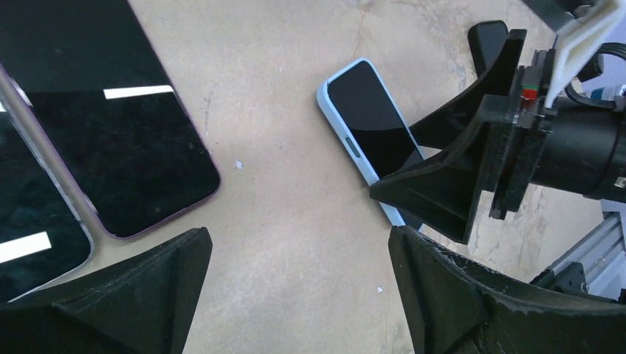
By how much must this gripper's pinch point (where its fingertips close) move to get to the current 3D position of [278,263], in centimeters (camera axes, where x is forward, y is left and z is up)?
(8.3, 2.1, -3.6)

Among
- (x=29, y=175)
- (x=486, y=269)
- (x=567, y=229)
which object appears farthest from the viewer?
(x=567, y=229)

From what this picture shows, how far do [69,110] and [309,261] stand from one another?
0.584 feet

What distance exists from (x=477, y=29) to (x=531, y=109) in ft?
0.861

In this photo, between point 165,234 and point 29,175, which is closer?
point 29,175

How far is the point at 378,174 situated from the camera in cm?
25.6

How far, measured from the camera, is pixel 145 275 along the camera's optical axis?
3.63 inches

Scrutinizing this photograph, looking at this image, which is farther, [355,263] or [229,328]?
[355,263]

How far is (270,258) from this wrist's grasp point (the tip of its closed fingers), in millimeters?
90

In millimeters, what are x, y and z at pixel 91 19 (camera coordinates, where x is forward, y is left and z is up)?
(173, 125, 89)

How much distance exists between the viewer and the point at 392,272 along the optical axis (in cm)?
28.9

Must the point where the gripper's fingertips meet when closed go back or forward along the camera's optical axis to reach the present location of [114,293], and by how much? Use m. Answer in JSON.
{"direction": "back", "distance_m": 0.070}

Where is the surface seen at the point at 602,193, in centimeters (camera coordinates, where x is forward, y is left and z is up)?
(17.8, -16.1, -0.8)

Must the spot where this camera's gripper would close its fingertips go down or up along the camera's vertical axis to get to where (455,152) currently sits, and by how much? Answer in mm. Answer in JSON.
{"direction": "up", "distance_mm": 41}

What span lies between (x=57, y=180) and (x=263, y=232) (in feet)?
0.399

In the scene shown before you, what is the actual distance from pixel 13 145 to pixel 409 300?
0.646ft

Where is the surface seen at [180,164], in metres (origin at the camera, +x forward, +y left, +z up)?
(0.191, 0.083, 0.010)

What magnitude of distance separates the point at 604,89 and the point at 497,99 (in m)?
0.441

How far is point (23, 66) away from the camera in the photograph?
0.514ft

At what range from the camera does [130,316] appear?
8.5 centimetres

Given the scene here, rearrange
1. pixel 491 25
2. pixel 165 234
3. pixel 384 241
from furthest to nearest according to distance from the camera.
pixel 491 25, pixel 384 241, pixel 165 234

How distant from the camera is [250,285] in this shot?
0.219 meters

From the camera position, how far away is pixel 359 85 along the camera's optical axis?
0.256 metres

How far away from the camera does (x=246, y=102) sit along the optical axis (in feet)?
0.738

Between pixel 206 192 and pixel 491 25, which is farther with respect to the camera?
pixel 491 25

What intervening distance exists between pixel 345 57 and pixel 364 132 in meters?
0.072

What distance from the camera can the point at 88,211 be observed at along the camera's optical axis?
0.570 feet
